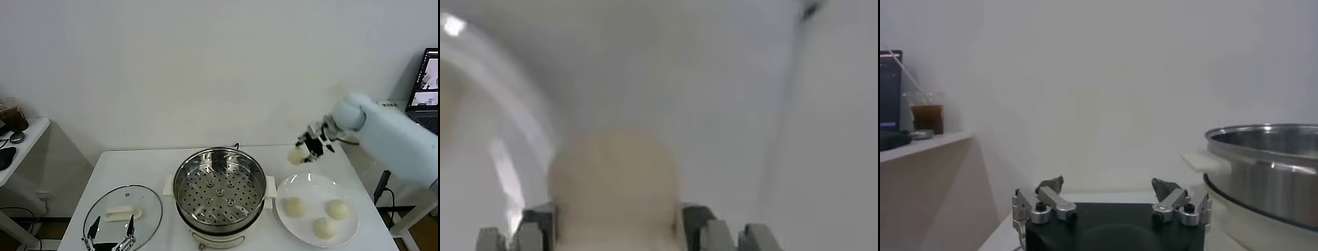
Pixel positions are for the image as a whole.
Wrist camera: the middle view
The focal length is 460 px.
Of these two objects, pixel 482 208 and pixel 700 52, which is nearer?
pixel 482 208

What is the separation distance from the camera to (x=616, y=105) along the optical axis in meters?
0.39

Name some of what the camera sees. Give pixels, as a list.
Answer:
- held baozi (613, 187)

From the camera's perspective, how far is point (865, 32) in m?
0.52

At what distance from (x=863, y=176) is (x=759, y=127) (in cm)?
14.4

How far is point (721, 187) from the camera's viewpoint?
44.2 centimetres

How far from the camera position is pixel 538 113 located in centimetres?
34.4

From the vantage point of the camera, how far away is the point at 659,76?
411 millimetres

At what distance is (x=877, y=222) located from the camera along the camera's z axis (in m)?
0.53

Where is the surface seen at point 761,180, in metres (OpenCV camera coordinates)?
(0.096, 0.052, 0.461)

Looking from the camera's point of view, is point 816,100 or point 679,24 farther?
point 816,100

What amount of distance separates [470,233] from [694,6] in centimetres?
27.3

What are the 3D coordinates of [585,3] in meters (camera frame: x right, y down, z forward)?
(-0.062, -0.102, 0.379)

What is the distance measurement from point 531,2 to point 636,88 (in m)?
0.11

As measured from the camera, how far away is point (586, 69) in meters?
0.38

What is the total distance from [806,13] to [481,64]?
32.5 centimetres

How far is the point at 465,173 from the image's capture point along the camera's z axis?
33.6 centimetres

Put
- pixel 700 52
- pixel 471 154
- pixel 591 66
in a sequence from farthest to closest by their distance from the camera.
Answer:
pixel 700 52 > pixel 591 66 > pixel 471 154
